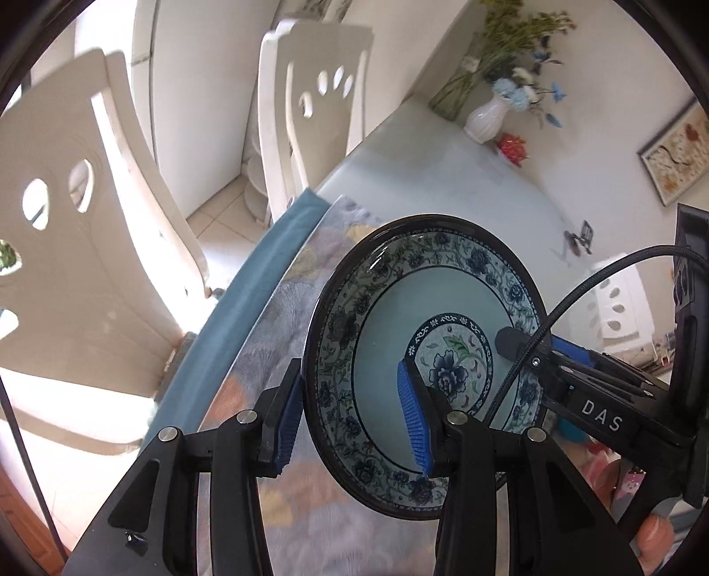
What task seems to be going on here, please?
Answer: Handling a plate with a gripper at a table.
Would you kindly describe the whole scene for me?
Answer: A black gripper with blue pads is in front of a round, dark-rimmed plate with a floral pattern, above a table with a patterned cloth edged in blue. White chairs with cut-out backs stand around the table, and a white vase of flowers sits toward the far end. A framed picture hangs on the pale wall, and part of a person's hand shows at the lower right.
Quick one: the floral plate seen at (390, 310) nearer the lens than the white vase seen at (485, 119)? Reply YES or NO.
Answer: YES
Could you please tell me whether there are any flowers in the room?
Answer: Yes, there are flowers.
